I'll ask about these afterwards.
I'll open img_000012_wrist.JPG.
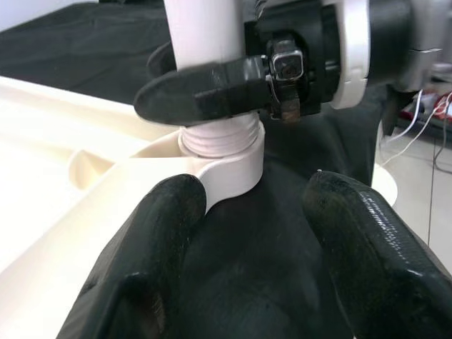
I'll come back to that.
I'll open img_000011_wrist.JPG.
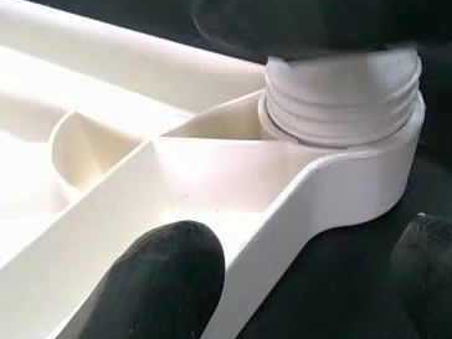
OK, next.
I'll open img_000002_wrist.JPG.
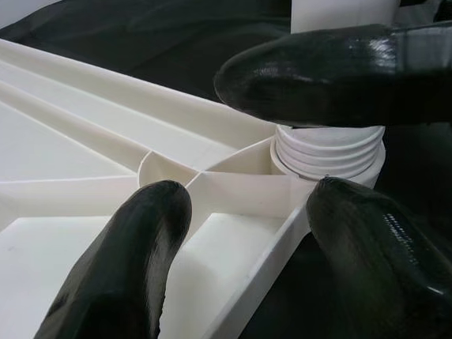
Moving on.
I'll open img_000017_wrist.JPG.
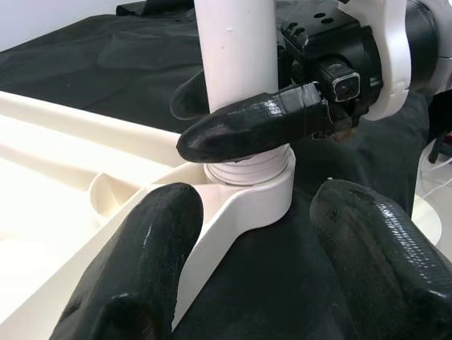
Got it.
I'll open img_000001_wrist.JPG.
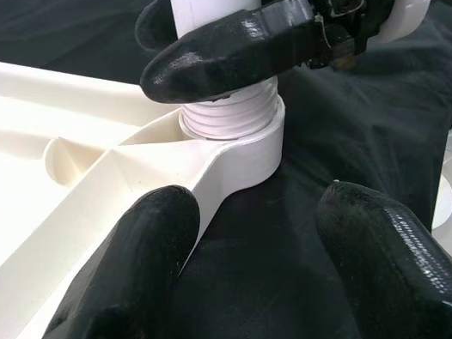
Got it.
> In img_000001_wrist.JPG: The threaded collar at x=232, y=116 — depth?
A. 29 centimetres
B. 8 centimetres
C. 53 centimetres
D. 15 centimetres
D. 15 centimetres
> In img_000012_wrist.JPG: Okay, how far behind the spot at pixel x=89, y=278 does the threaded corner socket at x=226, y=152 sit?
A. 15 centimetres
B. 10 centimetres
B. 10 centimetres
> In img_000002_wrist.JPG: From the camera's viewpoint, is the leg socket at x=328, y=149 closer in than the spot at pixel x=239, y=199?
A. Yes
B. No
A. Yes
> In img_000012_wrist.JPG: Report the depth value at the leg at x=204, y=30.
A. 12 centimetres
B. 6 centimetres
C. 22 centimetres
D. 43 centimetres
A. 12 centimetres
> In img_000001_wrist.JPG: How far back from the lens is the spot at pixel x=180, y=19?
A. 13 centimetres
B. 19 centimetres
A. 13 centimetres
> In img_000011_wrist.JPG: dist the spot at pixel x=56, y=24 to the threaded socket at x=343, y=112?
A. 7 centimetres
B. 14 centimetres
B. 14 centimetres
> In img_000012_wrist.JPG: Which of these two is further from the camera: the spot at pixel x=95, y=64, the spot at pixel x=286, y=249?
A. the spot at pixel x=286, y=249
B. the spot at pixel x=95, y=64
B. the spot at pixel x=95, y=64
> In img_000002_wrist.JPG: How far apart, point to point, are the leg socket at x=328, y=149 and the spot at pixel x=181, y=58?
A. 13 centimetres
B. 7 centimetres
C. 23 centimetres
C. 23 centimetres
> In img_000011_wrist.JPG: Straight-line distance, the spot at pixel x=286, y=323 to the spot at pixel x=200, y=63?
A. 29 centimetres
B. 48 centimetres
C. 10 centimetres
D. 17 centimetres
C. 10 centimetres
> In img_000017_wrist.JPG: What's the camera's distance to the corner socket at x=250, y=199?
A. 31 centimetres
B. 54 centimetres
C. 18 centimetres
C. 18 centimetres
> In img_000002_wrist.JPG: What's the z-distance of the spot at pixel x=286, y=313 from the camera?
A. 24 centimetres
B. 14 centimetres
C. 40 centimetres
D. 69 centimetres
B. 14 centimetres
